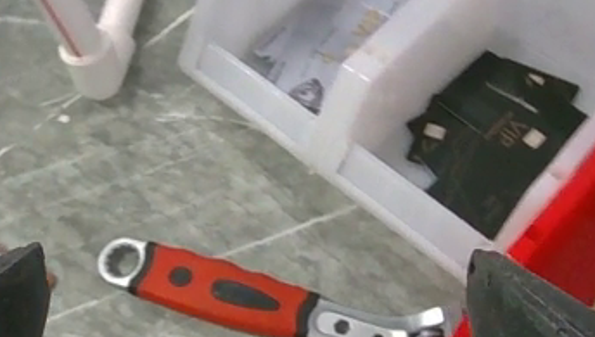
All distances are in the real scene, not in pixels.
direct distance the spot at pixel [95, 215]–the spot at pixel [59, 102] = 3.8 inches
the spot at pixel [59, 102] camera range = 20.5 inches
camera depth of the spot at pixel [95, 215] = 18.7 inches
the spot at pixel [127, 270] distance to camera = 17.7 inches
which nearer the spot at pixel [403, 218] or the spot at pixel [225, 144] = the spot at pixel [403, 218]
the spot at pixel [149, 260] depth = 17.3 inches
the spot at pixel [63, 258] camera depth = 18.2 inches
